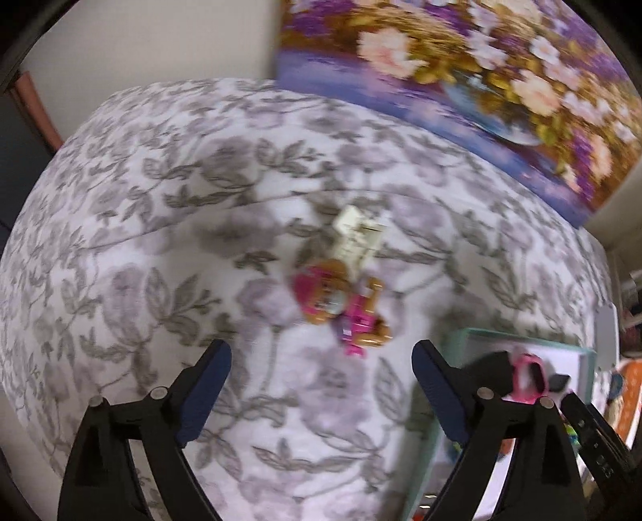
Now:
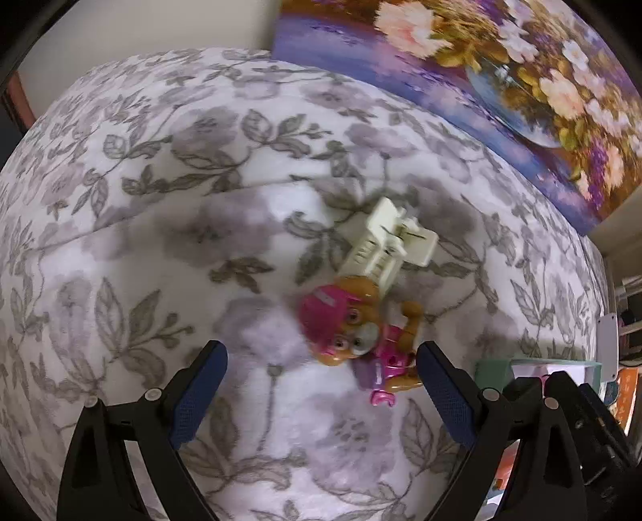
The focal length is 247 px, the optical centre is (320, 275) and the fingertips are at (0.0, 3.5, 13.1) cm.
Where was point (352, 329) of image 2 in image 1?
[327, 293]
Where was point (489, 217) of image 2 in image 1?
[460, 214]
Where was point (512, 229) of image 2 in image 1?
[487, 223]
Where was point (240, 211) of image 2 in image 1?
[255, 218]
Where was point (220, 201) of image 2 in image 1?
[240, 212]
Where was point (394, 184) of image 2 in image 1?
[370, 193]
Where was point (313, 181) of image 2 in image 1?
[308, 195]
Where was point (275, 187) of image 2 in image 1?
[280, 201]
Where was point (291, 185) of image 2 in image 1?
[292, 199]
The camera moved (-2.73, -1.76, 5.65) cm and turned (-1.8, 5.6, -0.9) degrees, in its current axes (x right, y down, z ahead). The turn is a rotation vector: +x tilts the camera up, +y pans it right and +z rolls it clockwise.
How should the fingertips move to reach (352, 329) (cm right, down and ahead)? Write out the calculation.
Match in image 1: (327, 293)
Lens distortion: small
With the camera's turn undone = (327, 293) rotated by (1.8, -5.6, 0.9) degrees = (303, 285)
Shift in x = 303 − 352 = -49 px
Pixels from centre = 303 − 320 = -17 px
Depth = (focal length × move right − pixels from centre × move ahead) ÷ shift = (247 × (-2.73) − (-17) × 5.65) ÷ (-49) = (-674.31 − (-96.05)) ÷ (-49) = -578.26 ÷ (-49) = 11.8 cm
Right of the camera = (x − centre x) × depth ÷ focal length = (352 − 320) × 11.8 ÷ 247 = 1.5 cm
Down from the camera = (y − centre y) × depth ÷ focal length = (329 − 275) × 11.8 ÷ 247 = 2.6 cm
From the fingertips = (right, down, depth) − fingertips = (1.5, 2.6, 11.8) − (0.0, 3.5, 13.1) = (1.5, -0.9, -1.3) cm
Between the fingers? maybe
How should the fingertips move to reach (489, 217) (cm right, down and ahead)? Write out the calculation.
Match in image 1: (460, 214)
Lens distortion: too large to triangulate
Depth ≈ 17.7 cm
Right of the camera ≈ 15.0 cm
Down from the camera ≈ -5.2 cm
From the fingertips = (right, down, depth) − fingertips = (15.0, -5.2, 17.7) − (0.0, 3.5, 13.1) = (15.0, -8.7, 4.6) cm
Between the fingers? no
